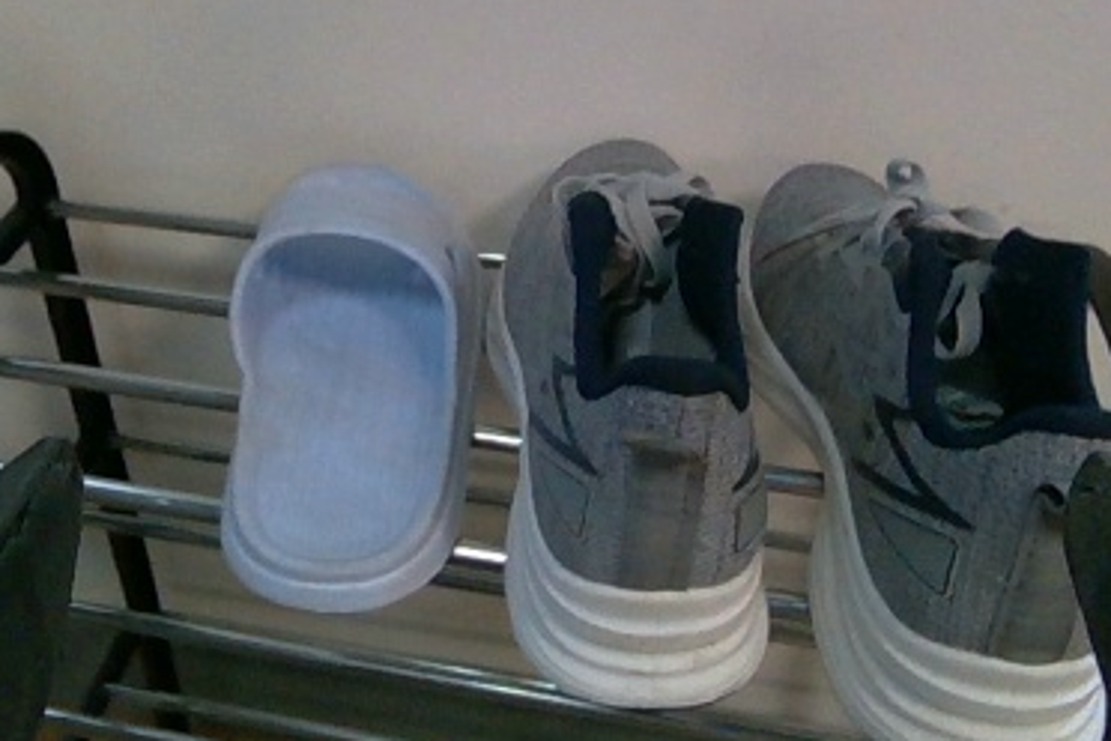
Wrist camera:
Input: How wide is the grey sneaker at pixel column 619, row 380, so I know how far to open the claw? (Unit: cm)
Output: about 6.8 centimeters
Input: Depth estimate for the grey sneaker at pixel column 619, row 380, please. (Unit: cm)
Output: about 34.0 centimeters
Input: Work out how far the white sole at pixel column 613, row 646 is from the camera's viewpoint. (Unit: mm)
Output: about 337 millimeters
